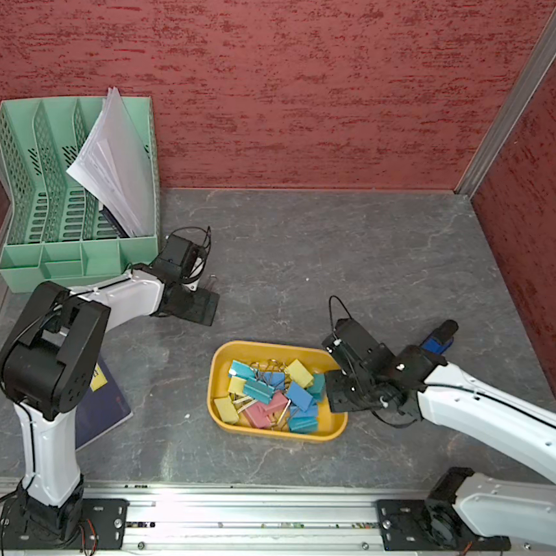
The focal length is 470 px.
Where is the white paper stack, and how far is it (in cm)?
(116, 165), 96.1 cm
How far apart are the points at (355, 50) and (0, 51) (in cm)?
73.4
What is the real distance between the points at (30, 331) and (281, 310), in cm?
59.7
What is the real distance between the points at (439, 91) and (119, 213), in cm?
75.3
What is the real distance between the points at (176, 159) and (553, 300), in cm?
88.1
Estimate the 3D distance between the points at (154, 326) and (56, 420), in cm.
44.9
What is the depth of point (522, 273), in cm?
105.2
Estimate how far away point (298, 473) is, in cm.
81.0
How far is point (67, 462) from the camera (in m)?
0.63
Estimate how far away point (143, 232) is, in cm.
107.3
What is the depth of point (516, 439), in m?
0.48
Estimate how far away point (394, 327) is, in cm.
99.4
